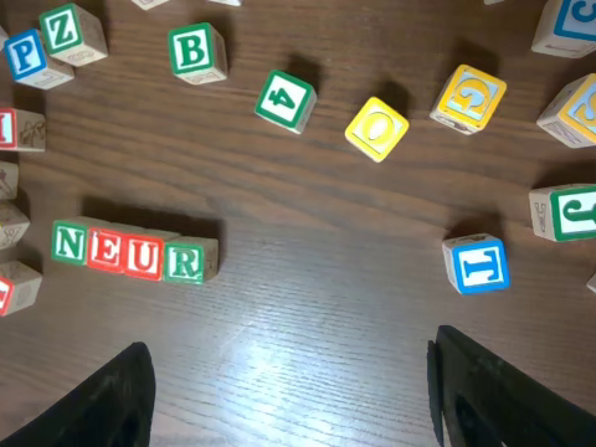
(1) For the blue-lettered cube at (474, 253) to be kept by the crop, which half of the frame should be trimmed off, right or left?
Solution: Left.
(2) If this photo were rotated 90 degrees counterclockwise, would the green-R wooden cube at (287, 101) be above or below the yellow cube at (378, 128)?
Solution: Below.
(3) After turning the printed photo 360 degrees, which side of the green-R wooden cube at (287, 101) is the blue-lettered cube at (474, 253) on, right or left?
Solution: Right.
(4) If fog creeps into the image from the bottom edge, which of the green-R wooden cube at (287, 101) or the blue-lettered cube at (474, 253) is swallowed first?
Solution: The blue-lettered cube.
